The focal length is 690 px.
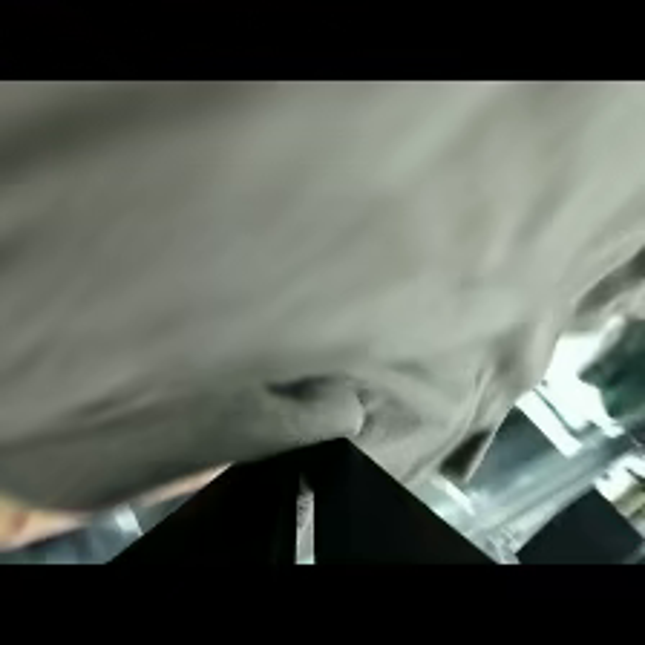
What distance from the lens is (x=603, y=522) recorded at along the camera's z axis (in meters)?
0.664
